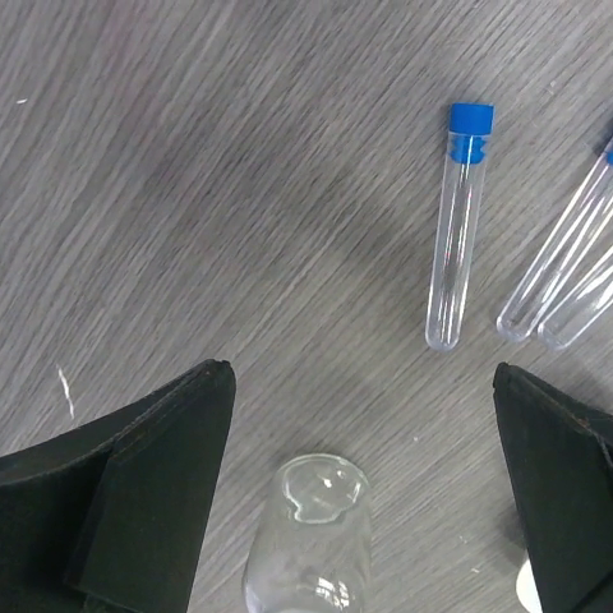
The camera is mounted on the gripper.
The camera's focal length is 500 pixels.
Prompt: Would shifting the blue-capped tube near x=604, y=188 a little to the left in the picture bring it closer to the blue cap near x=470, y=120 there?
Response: yes

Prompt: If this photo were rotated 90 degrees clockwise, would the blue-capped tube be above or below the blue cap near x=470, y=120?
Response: below

